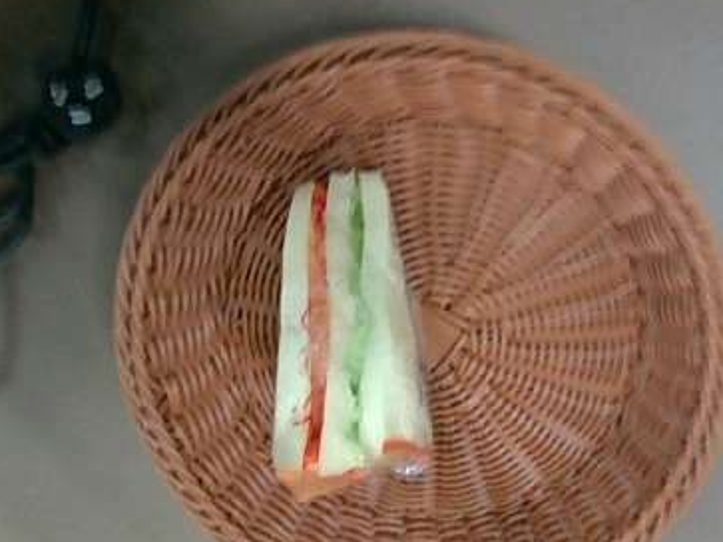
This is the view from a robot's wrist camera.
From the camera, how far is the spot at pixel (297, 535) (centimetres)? Approximately 41.8cm.
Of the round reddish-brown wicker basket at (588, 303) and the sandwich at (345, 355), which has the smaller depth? The sandwich.
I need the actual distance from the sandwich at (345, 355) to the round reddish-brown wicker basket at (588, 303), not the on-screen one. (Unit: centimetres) Approximately 13.2cm.
